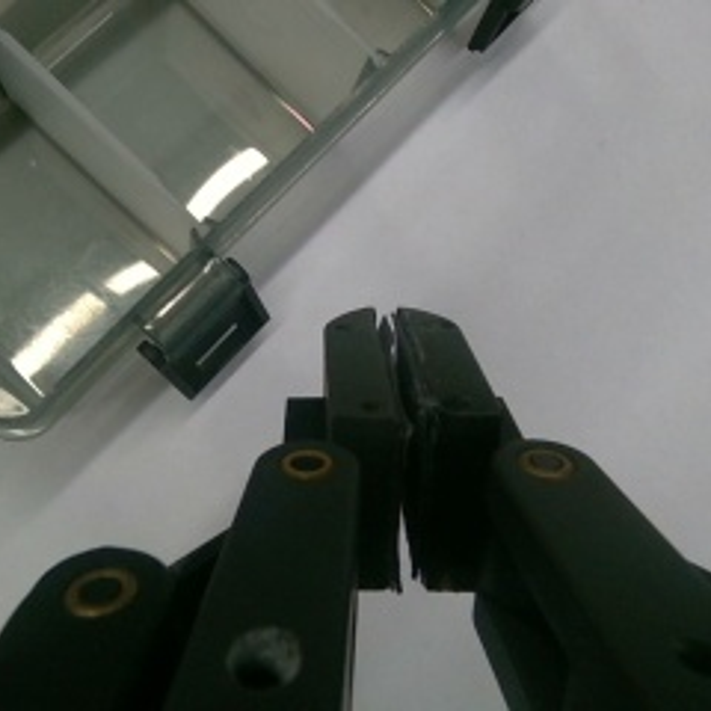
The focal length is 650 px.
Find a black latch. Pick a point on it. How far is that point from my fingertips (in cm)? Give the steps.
Where the fingertips would meet: at (377, 367), depth ≈ 11.2 cm
Black latch: at (202, 336), depth ≈ 13.7 cm
Forward = object depth - fingertip depth = 13.7 - 11.2 = 2.5 cm
Right of the fingertips ≈ -3.5 cm
Down from the fingertips ≈ -0.6 cm
Total distance = sqrt(forward^2 + right^2 + down^2) = sqrt(2.5^2 + (-3.5)^2 + (-0.6)^2) = 4.3 cm
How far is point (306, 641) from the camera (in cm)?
5.0
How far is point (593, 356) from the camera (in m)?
0.179
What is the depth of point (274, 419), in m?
0.160
